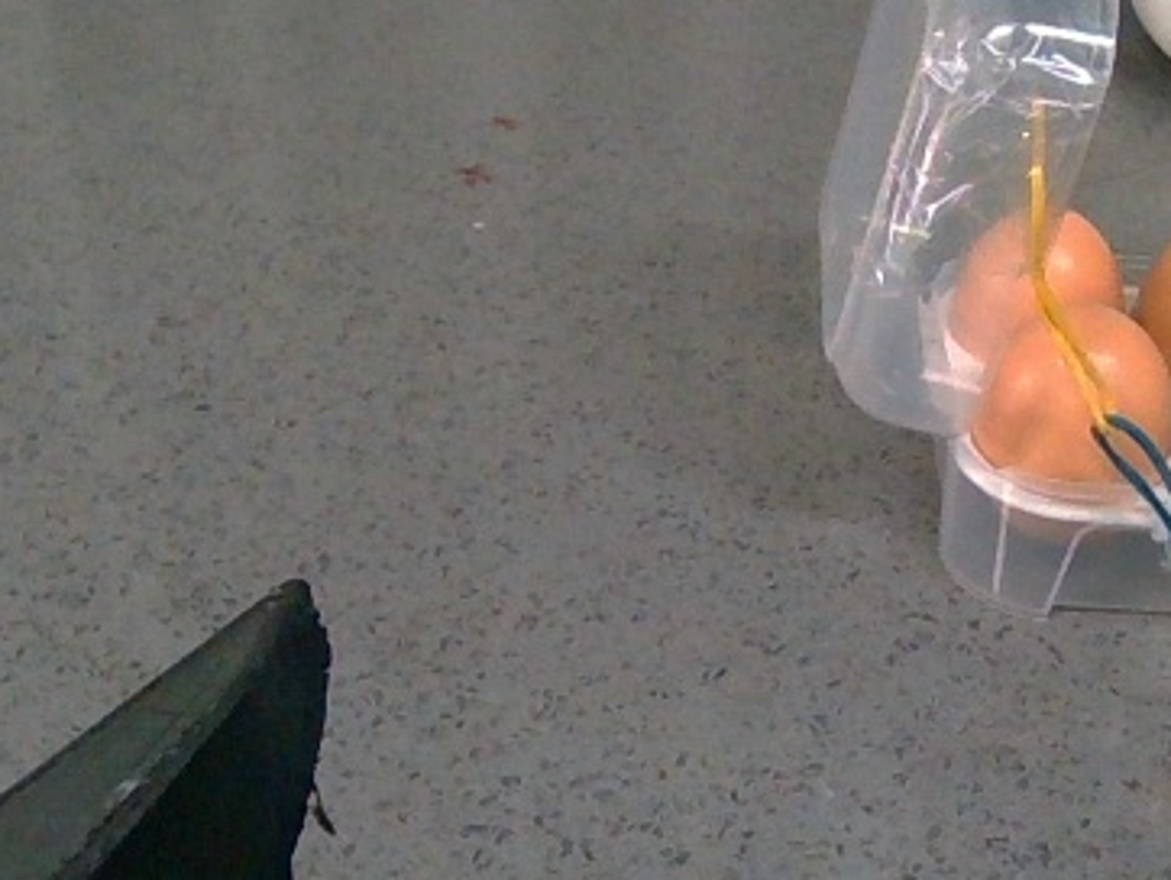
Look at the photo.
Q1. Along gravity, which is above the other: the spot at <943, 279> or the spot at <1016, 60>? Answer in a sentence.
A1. It's the spot at <1016, 60>.

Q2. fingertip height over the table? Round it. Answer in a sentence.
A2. The drop is 12 cm.

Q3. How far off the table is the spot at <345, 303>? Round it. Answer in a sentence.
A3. Its height is 0 cm.

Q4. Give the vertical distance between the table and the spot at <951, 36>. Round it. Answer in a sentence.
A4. Its height is 12 cm.

